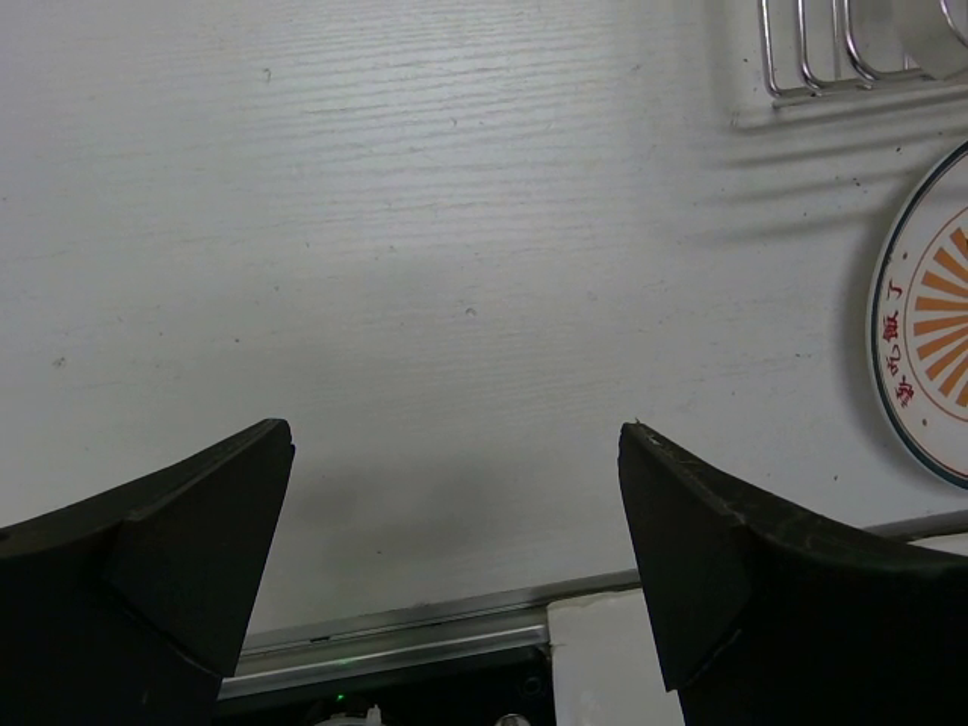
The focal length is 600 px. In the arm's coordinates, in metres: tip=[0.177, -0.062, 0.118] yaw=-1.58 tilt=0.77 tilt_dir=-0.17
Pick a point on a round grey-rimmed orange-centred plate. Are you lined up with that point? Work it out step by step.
Round grey-rimmed orange-centred plate: at (918, 291)
Spot straight below the gripper: (424, 376)
Offset right in the picture ≈ 0.229 m
Offset up in the picture ≈ 0.036 m
Picture right, in the arm's axes = (cos(yaw), sin(yaw)) = (cos(-1.58), sin(-1.58)) = (-0.009, -1.000)
Picture up, in the arm's axes = (-sin(yaw), cos(yaw)) = (1.000, -0.009)
Move = offset right * picture right + offset up * picture up = 0.229 * (-0.009, -1.000) + 0.036 * (1.000, -0.009) = (0.034, -0.229) m
Target = tip + move = (0.177, -0.062) + (0.034, -0.229) = (0.211, -0.291) m
Length of the move = sqrt(0.034^2 + (-0.229)^2) = 0.232 m
Lined up (within 0.02 m)? 0.232 >= 0.02, so no
